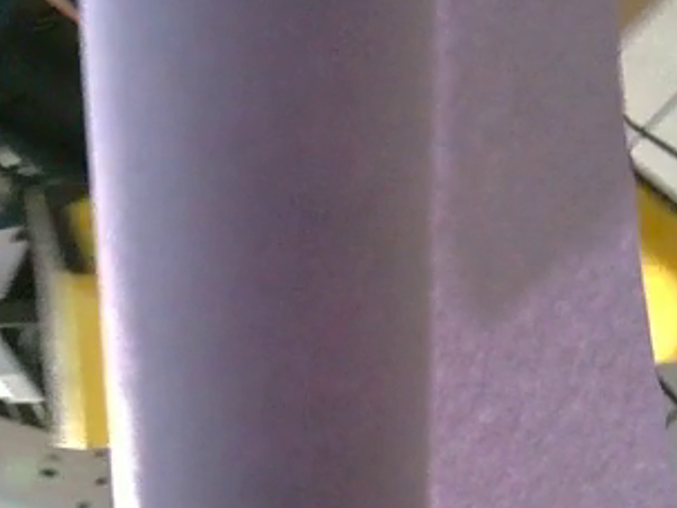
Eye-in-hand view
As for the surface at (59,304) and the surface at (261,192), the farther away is the surface at (59,304).
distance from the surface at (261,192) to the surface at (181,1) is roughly 0.4 inches
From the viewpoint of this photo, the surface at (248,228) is 1.7 inches away.
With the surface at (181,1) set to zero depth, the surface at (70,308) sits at 4.9 inches.
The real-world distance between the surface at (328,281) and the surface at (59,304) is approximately 5.3 inches.
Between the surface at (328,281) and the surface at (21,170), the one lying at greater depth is the surface at (21,170).
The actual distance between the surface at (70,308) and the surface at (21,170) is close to 4.7 inches.
